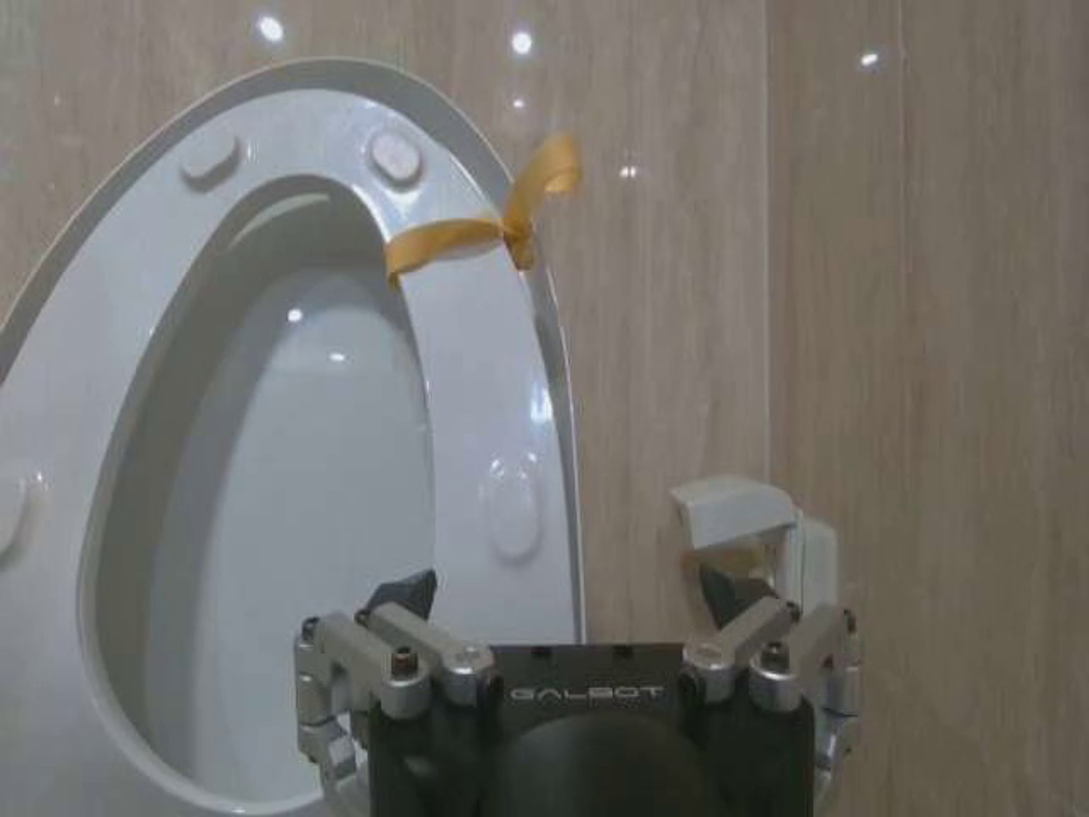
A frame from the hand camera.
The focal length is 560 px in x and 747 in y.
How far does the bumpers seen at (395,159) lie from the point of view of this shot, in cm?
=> 38.5 cm
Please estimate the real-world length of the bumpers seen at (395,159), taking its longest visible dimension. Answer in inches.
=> 1.6 in
